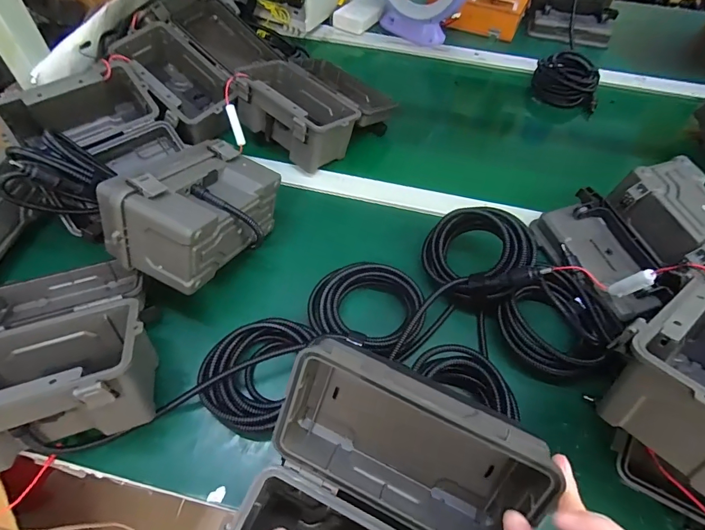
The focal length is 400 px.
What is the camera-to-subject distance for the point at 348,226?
573 mm

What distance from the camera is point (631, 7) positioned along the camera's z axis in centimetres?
106.7

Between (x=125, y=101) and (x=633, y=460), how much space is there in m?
0.777

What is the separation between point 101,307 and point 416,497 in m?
0.328

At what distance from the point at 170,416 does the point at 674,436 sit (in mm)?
430

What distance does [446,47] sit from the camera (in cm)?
84.5

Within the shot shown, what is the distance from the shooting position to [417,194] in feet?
2.001

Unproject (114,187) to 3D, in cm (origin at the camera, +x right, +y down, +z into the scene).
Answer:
(-22.0, -7.1, 37.4)

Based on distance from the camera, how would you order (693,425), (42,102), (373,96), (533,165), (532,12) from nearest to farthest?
(693,425), (42,102), (373,96), (532,12), (533,165)

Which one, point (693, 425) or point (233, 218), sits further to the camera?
point (233, 218)

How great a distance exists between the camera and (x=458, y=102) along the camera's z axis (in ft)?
3.163

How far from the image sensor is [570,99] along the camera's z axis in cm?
74.6

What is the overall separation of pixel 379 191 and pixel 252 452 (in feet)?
1.259

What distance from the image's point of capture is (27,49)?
1.709 feet

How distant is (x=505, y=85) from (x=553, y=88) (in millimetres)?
266

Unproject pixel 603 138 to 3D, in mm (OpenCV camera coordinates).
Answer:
(599, -302, 963)

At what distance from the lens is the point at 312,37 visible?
2.769 feet

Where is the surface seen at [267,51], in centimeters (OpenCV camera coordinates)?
(-14.0, -35.1, 66.4)

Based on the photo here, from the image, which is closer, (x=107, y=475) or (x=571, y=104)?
(x=107, y=475)

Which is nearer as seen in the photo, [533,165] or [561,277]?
[561,277]

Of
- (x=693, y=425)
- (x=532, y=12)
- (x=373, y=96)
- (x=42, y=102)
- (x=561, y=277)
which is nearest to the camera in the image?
(x=693, y=425)

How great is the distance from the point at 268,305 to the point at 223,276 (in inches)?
2.81

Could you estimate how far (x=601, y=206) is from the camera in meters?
0.514
